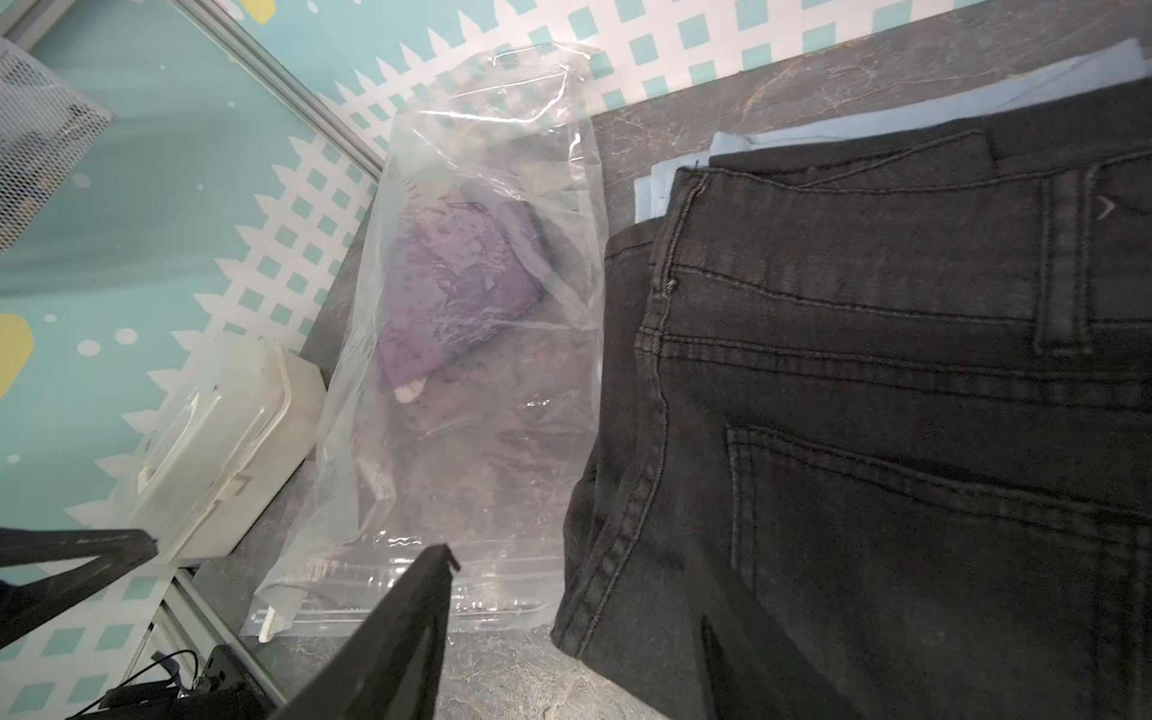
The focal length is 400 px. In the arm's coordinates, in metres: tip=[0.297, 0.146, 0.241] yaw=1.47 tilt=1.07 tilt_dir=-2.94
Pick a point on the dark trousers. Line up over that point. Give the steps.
Dark trousers: at (878, 393)
Going straight down, the gripper lands at: (732, 595)
Gap right in the picture ≈ 0.090 m
Gap up in the picture ≈ 0.065 m
Picture right, in the arm's axes = (cos(yaw), sin(yaw)) = (cos(1.47), sin(1.47)) = (0.101, 0.995)
Picture up, in the arm's axes = (-sin(yaw), cos(yaw)) = (-0.995, 0.101)
Move = gap right × picture right + gap up × picture up = 0.090 × (0.101, 0.995) + 0.065 × (-0.995, 0.101) = (-0.056, 0.096) m
Target = tip + move = (0.297, 0.146) + (-0.056, 0.096) = (0.241, 0.242) m
Distance to move = √((-0.056)² + 0.096²) = 0.111 m
Already lined up (within 0.02 m)? 0.111 ≥ 0.02, so no
